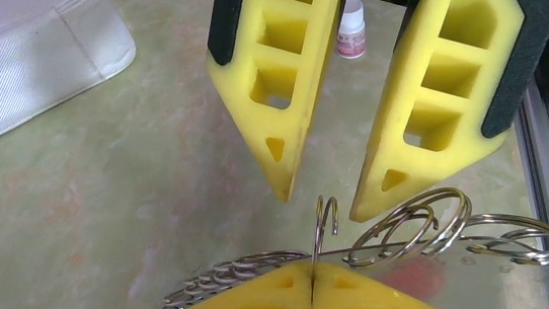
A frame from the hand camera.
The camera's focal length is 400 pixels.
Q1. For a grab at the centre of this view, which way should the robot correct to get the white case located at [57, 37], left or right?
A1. Left.

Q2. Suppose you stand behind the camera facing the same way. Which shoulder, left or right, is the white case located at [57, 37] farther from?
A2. Right.

